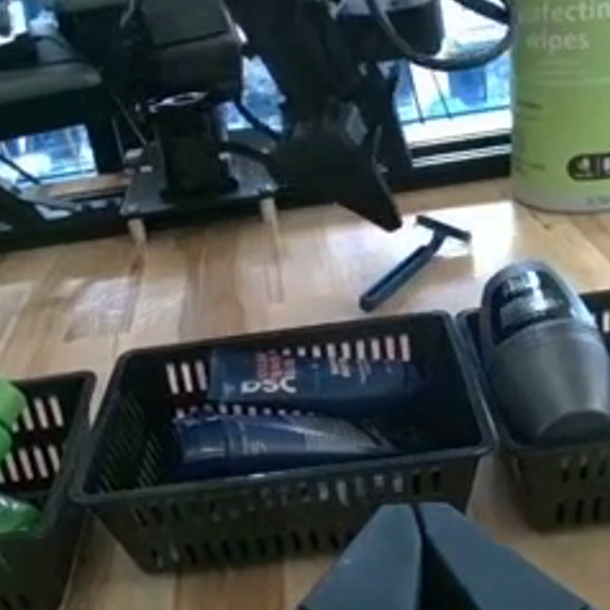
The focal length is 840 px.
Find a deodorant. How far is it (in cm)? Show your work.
Location: (544, 349)
Edges: (484, 367), (602, 342)
Apparent size = sqrt((602 - 484)**2 + (367 - 342)**2) = 121 px
True size ~ 4.4 cm
Distance from the camera = focal length * true size / apparent size = 840 * 4.4 / 121 = 30.5 cm
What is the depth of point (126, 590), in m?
0.328
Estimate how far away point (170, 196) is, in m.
0.671
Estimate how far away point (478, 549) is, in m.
0.089
